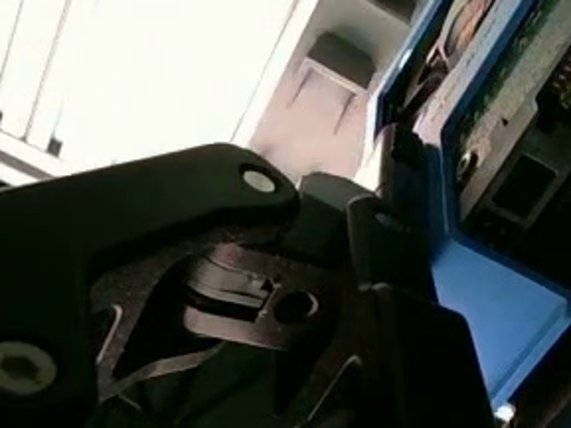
far object point (271, 32) vs point (530, 407): point (271, 32)
point (360, 373) ↔ point (271, 32) distance (inches): 16
point (87, 348) range from camera (inches): 3
camera range to point (279, 279) (inches): 4
